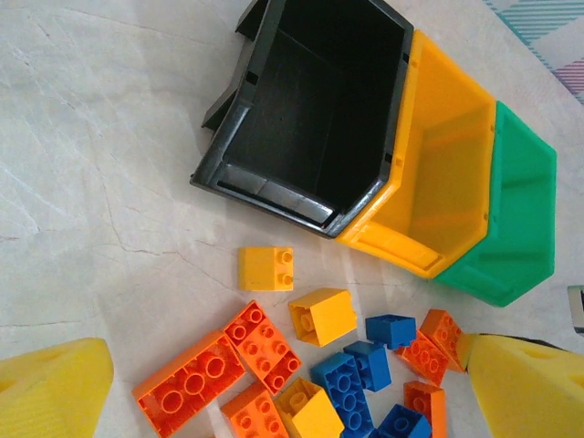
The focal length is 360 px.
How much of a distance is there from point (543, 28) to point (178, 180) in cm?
64.0

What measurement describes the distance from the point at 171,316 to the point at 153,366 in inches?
1.31

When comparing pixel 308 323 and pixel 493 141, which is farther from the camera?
pixel 493 141

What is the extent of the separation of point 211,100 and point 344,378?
243 millimetres

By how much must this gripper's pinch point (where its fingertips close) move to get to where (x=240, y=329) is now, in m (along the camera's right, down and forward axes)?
(-0.033, 0.041, 0.154)

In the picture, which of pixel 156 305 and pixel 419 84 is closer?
pixel 156 305

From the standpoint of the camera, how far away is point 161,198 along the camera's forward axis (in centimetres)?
24.9

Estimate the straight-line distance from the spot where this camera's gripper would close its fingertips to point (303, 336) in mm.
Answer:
203

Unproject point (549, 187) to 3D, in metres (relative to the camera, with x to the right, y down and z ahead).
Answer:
(0.285, -0.035, 0.383)

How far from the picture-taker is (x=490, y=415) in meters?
0.09

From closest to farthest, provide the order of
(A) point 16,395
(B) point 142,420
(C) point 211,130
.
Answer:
1. (A) point 16,395
2. (B) point 142,420
3. (C) point 211,130

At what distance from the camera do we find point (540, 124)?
1.840ft

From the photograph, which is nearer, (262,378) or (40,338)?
(40,338)

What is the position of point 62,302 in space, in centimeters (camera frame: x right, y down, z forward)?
(-13.4, 4.9, 21.2)

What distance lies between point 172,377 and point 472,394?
34.3 cm

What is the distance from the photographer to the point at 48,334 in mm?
207

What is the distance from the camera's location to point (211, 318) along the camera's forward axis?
0.843 ft

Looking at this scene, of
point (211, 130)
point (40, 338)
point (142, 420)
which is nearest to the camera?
point (40, 338)

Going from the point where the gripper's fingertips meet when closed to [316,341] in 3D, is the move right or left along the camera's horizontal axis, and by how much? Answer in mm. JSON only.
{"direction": "right", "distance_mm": 21}

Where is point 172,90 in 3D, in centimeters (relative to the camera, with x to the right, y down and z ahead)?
(-8.3, -9.5, 26.1)

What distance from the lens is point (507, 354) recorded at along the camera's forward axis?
0.256 ft

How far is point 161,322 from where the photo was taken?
0.24 m

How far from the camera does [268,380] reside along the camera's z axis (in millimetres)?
253

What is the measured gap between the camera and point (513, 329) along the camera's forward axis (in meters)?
0.45

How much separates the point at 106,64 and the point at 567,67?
74.3 centimetres

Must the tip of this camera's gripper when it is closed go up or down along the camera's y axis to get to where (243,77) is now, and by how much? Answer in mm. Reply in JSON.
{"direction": "up", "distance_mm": 117}

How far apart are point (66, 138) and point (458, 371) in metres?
0.41
